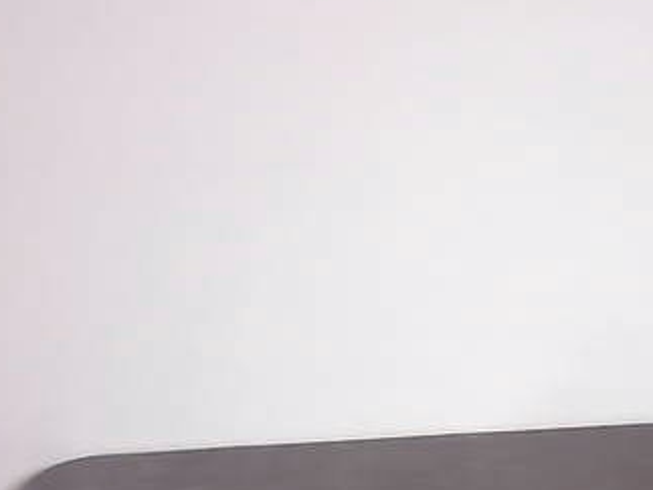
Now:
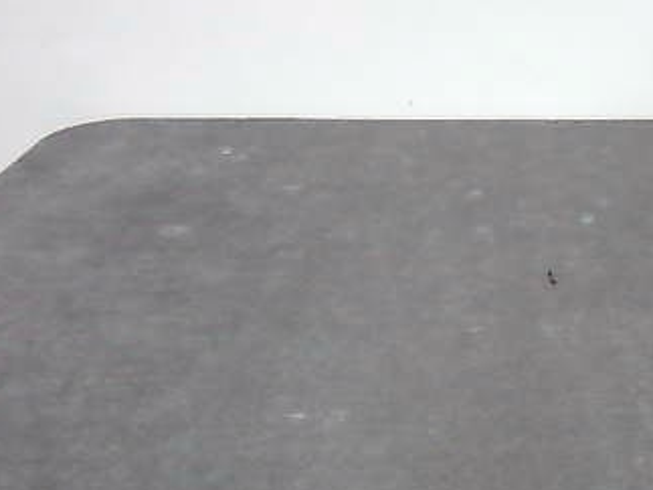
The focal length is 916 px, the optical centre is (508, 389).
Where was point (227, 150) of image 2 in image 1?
out of view
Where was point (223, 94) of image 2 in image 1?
[182, 433]
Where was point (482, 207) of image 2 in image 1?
out of view
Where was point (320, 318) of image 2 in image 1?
out of view
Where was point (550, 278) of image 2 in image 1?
out of view
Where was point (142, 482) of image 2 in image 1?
out of view
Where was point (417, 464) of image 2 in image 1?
out of view
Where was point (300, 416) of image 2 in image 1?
out of view
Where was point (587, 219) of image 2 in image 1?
out of view
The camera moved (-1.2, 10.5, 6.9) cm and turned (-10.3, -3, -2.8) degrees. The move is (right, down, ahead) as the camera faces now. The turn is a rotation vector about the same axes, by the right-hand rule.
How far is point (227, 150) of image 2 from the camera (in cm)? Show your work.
Same point in image 1: out of view, so can't triangulate
Depth by eye ≈ 62.9 cm
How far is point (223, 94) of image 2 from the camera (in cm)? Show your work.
Same point in image 1: (182, 433)
Lens distortion: small
Corrected for the turn = (182, 433) rotated by (10.3, 3, 2.8) degrees = (235, 254)
Shift in y = 254 − 94 = 160 px
Pixels from centre = 254 − 389 = -135 px
Depth = (focal length × move down − pixels from centre × move ahead) ÷ shift = (916 × 10.5 − (-135) × 6.9) ÷ 160 = (9618 − (-931.5)) ÷ 160 = 10549.5 ÷ 160 = 65.9 cm
